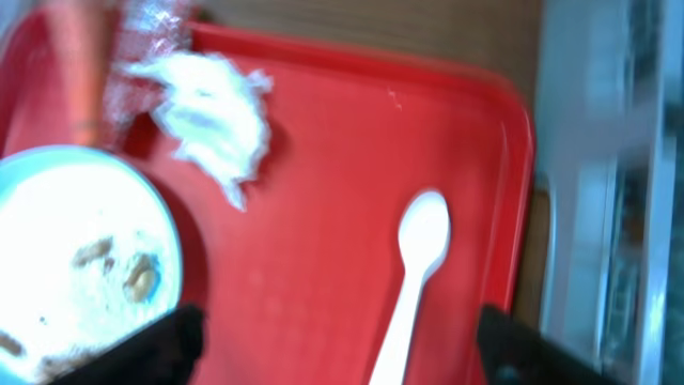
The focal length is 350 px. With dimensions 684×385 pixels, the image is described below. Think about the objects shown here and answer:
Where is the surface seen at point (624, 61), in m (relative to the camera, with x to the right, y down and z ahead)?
(0.156, -0.071, 0.187)

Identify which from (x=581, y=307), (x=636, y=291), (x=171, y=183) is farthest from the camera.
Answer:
(x=171, y=183)

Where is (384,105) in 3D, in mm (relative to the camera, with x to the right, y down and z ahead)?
(35, -66, 267)

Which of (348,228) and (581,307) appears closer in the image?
(581,307)

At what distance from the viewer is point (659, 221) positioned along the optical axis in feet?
0.504

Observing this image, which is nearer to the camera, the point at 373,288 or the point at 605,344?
the point at 605,344

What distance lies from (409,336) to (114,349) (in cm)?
20.9

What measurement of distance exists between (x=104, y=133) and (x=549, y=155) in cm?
31.6

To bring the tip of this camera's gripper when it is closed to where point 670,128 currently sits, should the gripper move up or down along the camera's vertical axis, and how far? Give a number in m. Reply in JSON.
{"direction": "up", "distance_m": 0.063}

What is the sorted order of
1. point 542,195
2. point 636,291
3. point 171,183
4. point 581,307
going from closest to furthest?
point 636,291 → point 581,307 → point 542,195 → point 171,183

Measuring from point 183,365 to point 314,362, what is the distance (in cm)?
18.5

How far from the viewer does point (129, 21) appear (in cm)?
25.3

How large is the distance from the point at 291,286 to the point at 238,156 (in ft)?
0.330

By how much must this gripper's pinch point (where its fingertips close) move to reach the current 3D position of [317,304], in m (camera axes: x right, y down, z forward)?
(-0.015, 0.047, 0.157)

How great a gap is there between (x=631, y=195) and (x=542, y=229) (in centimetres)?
7.6

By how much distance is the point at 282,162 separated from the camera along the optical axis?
0.265 m

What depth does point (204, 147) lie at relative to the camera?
9.48 inches

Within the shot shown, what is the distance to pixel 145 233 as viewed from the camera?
253 millimetres

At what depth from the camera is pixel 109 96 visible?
0.816 ft

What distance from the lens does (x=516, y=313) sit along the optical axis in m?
0.242

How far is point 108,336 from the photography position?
0.248 m

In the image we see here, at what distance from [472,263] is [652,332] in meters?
0.109

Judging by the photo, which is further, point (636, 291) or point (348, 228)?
point (348, 228)

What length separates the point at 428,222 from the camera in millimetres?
244

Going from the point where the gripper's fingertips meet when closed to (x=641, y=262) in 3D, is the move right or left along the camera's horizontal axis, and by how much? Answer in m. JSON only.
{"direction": "right", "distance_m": 0.146}

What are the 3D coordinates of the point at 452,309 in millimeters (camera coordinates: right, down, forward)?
(82, 85, 248)

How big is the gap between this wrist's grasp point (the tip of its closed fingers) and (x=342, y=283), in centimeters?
16.2
